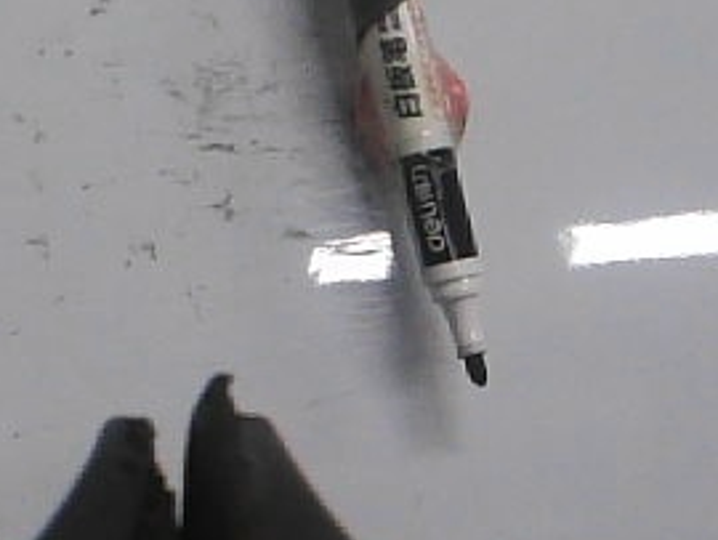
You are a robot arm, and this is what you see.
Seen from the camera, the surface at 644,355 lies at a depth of 357 mm.
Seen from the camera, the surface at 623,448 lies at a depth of 355 mm.
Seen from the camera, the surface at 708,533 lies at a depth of 355 mm.
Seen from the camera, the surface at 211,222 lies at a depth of 344 mm.
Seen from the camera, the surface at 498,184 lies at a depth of 357 mm.
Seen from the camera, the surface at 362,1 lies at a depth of 327 mm.
